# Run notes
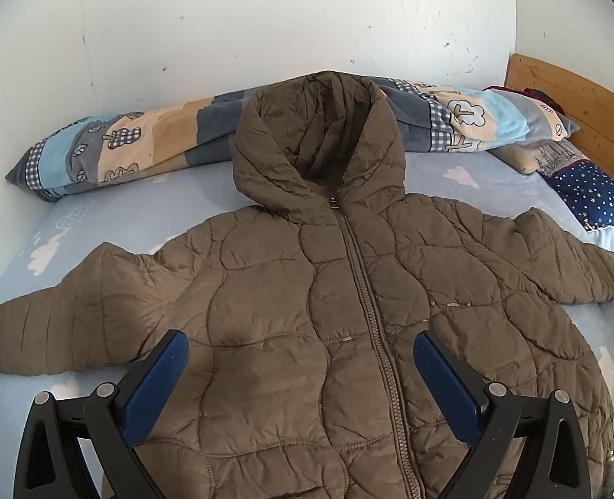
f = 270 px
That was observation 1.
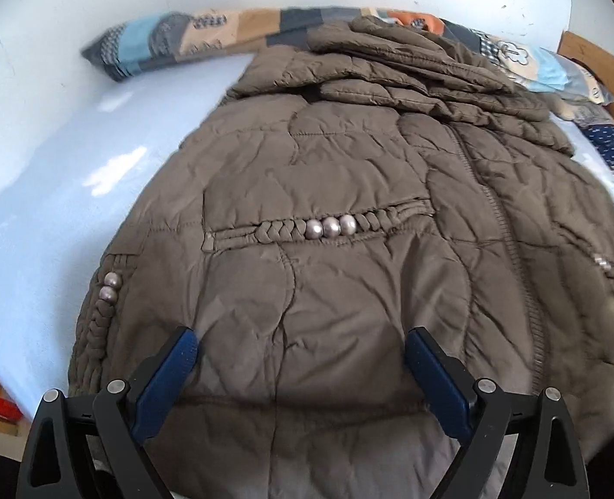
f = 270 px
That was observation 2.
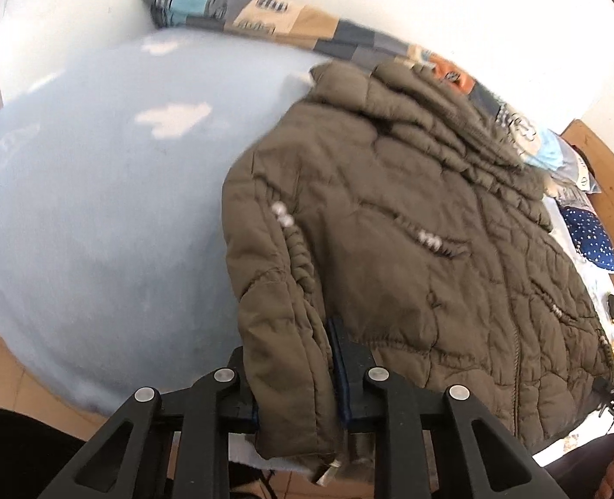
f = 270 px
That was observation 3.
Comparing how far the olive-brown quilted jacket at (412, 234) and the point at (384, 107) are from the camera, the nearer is the olive-brown quilted jacket at (412, 234).
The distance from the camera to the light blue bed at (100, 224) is 16.0 centimeters.
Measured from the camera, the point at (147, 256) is 16.2 centimeters away.
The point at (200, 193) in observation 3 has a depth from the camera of 20.5 centimeters.
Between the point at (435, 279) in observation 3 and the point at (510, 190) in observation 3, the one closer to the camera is the point at (435, 279) in observation 3.
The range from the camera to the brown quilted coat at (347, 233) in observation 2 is 14.0 centimeters.
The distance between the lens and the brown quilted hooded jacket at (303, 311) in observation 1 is 24.8 centimeters.
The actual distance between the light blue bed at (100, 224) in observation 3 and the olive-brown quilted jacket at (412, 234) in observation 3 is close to 24.1 centimeters.
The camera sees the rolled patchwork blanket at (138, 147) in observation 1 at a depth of 51.8 centimeters.
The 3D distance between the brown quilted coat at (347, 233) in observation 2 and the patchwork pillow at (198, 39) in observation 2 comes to 75.5 centimeters.
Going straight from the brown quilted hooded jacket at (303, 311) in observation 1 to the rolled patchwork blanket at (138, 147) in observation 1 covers 57.2 centimeters.
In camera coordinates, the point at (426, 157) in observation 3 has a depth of 28.8 centimeters.
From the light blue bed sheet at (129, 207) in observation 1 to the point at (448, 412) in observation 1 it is 60.9 centimeters.
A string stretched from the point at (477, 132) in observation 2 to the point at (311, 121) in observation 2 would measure 17.4 centimeters.
